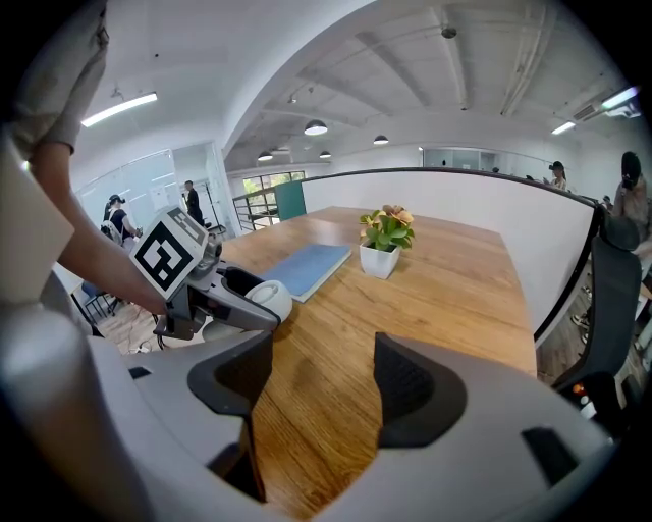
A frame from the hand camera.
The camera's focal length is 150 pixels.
What's nearer the camera in this picture, the spot at pixel (305, 396) or the fan at (267, 298)?
(1) the fan at (267, 298)
(2) the spot at pixel (305, 396)
Answer:
2
The spot at pixel (347, 210) and the spot at pixel (313, 261): which of them is farther from the lens?
(1) the spot at pixel (313, 261)
(2) the spot at pixel (347, 210)
Answer:
2
Would you say the spot at pixel (382, 353) lies more than 10 centimetres from where the camera is?
(1) Yes
(2) No
Answer:
2
What's the range from the camera to the spot at pixel (203, 190)?
(1) 222.8 centimetres
(2) 586.6 centimetres
(3) 361.6 centimetres
(4) 951.7 centimetres
Answer:
3
How far back from the lens is the spot at pixel (393, 128)?
(1) 420.0 centimetres
(2) 295.8 centimetres
Answer:
1
How far into the scene is the spot at pixel (259, 188), counting from the camera?
(1) 498.9 centimetres
(2) 881.6 centimetres
Answer:
1
